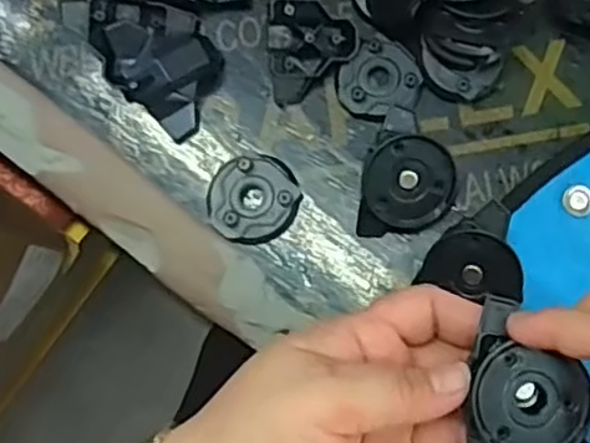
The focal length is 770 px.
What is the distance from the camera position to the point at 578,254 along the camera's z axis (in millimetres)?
344

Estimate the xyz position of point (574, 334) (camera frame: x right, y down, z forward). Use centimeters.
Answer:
(9.2, 3.7, 24.6)

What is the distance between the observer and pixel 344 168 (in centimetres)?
36.8

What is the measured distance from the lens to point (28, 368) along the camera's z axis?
0.795 meters

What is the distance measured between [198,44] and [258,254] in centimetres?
10.4

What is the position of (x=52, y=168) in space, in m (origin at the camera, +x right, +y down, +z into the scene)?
(-0.112, -0.026, 0.380)

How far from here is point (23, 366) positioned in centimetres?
78.4

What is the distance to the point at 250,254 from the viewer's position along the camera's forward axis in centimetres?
36.6

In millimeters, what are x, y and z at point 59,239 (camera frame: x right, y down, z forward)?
(-180, 13, 633)

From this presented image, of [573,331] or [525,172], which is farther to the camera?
[525,172]

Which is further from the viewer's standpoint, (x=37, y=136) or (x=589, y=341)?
(x=37, y=136)

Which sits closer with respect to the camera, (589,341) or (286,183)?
(589,341)

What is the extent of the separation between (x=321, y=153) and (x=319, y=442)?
152mm

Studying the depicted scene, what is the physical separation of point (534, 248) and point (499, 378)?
93 mm

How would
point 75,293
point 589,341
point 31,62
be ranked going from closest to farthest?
1. point 589,341
2. point 31,62
3. point 75,293

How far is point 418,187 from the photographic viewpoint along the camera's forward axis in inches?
13.61

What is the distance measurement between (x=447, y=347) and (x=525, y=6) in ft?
0.588

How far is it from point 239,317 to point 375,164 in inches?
3.66

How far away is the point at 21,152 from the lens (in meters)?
0.382

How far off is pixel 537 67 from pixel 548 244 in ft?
0.289

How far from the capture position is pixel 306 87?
0.377 metres

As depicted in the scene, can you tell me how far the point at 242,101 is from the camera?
383 mm

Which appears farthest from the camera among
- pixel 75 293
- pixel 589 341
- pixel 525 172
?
pixel 75 293
